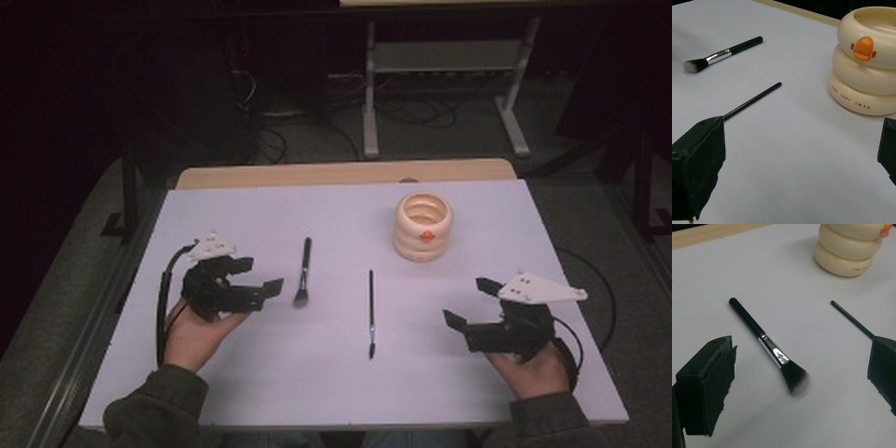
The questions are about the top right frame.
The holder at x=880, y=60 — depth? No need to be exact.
The holder at x=880, y=60 is at a depth of 0.19 meters.
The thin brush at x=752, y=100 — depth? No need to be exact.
The thin brush at x=752, y=100 is at a depth of 0.26 meters.
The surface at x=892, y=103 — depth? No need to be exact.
The surface at x=892, y=103 is at a depth of 0.23 meters.
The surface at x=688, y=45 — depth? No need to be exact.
The surface at x=688, y=45 is at a depth of 0.37 meters.
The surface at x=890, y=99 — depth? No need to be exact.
The surface at x=890, y=99 is at a depth of 0.22 meters.
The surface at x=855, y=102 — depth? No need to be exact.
The surface at x=855, y=102 is at a depth of 0.23 meters.
